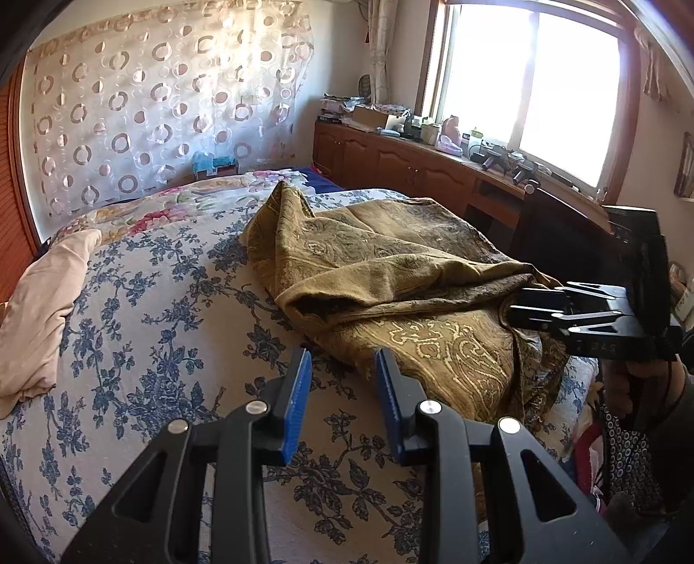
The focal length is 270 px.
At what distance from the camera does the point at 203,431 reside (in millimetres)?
68

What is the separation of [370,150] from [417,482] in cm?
182.6

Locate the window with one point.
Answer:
(526, 85)

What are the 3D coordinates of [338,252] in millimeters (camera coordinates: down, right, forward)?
(-35, -6, 253)

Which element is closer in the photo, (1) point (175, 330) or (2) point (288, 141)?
(1) point (175, 330)

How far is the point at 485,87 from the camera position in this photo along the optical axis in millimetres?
1219

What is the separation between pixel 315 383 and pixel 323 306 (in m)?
0.057

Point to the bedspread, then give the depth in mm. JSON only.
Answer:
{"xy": [143, 303], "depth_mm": 208}

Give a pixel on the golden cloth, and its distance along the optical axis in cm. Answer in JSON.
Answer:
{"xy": [403, 277], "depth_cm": 22.0}

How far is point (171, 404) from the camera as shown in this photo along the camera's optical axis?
0.146 metres

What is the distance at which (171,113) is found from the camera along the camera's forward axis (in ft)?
4.079

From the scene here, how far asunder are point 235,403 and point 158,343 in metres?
0.090

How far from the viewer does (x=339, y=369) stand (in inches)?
7.61

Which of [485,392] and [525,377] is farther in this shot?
[525,377]

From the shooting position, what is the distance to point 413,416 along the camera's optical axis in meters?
0.073

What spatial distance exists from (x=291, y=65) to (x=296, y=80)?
143 millimetres

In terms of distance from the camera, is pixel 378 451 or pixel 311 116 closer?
pixel 378 451

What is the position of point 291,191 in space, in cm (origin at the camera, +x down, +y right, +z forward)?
(-10.4, -5.7, 27.1)

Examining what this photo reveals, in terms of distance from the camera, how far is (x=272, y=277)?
22.8 centimetres

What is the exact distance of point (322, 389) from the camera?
0.179 metres
